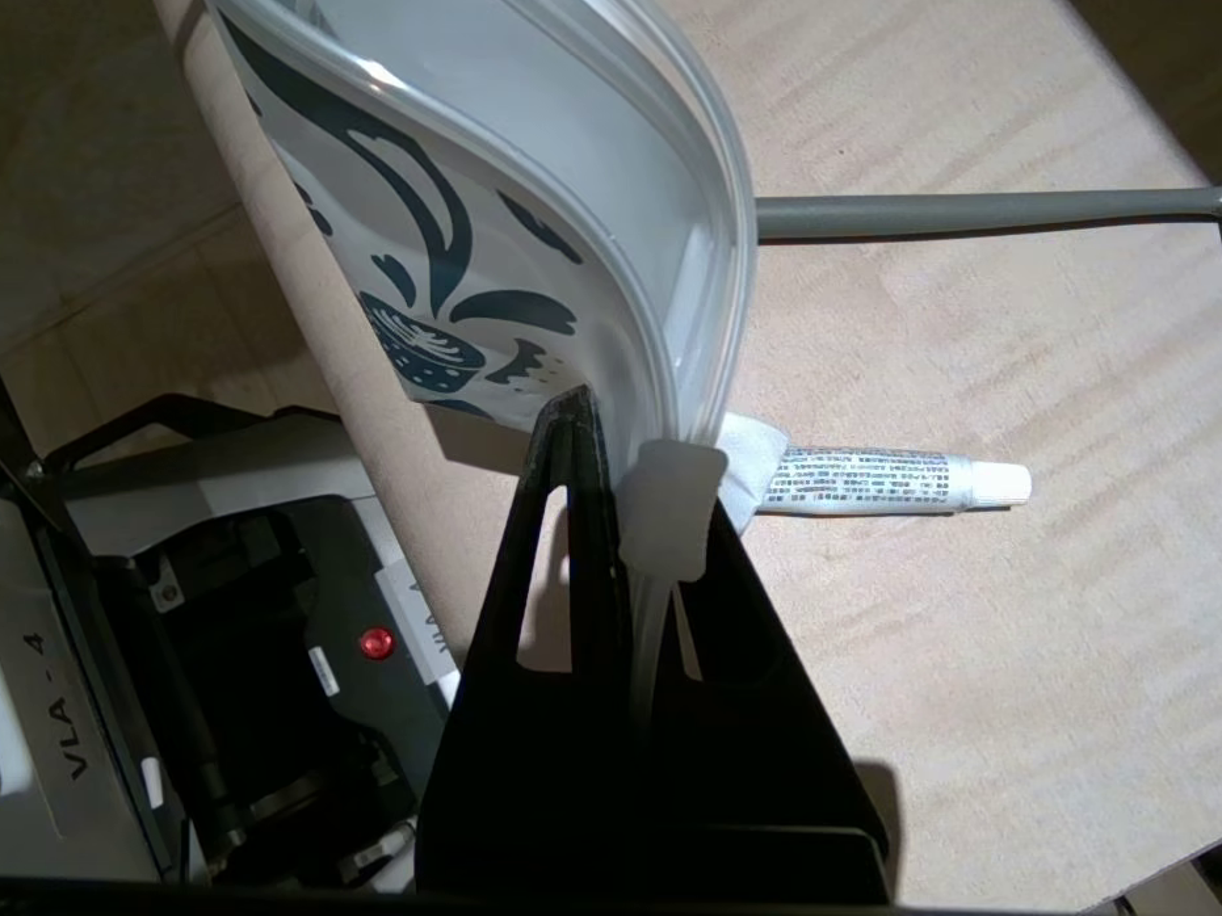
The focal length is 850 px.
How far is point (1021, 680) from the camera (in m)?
0.180
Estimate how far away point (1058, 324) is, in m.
0.196
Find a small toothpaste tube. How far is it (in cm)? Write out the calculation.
Position in the image: (835, 480)
Edges: (771, 480), (1031, 486)
Apparent size = √((1031 − 771)² + (486 − 480)²) = 260 px
True size ≈ 5.6 cm
Depth = focal length × true size ÷ apparent size = 850 × 5.6 ÷ 260 = 18.3 cm
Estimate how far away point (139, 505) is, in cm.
77.8
